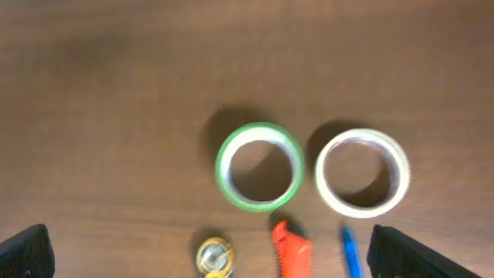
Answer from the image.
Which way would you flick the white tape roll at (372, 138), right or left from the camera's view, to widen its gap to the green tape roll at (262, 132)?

Right.

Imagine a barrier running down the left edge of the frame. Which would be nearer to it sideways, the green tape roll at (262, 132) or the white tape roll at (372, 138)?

The green tape roll.

